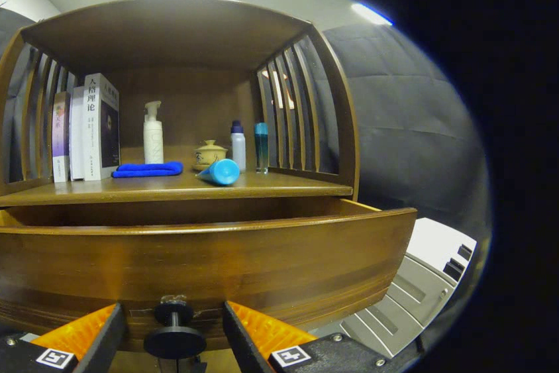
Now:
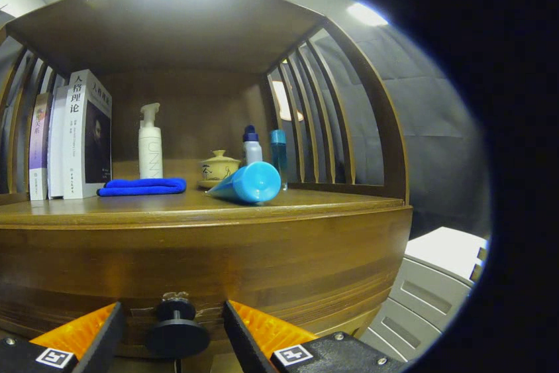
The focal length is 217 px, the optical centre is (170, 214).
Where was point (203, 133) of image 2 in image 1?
[199, 124]
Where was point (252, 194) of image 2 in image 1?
[220, 179]
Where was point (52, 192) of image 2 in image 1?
[74, 175]
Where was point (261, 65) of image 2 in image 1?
[251, 65]
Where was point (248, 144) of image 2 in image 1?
[234, 136]
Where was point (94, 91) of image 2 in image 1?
[105, 90]
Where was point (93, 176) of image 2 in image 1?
[107, 161]
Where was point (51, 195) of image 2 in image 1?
[73, 178]
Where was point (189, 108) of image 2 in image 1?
[186, 103]
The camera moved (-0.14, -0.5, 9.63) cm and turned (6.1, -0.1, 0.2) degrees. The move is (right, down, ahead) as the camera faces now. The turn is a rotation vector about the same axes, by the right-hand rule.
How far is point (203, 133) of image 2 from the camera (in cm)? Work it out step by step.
Same point in image 1: (199, 124)
Lens distortion: too large to triangulate
Depth ~ 46.3 cm
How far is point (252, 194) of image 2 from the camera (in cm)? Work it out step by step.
Same point in image 1: (220, 179)
Lens distortion: too large to triangulate
Depth ~ 14.6 cm
